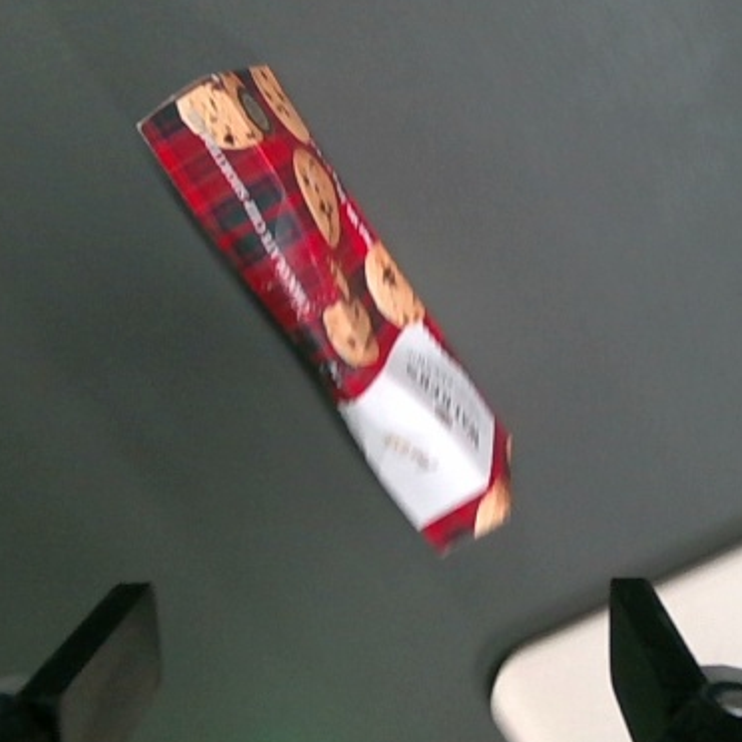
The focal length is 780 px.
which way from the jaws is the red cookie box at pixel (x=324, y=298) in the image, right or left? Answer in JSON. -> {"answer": "left"}
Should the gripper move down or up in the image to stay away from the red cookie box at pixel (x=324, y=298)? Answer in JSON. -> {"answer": "down"}
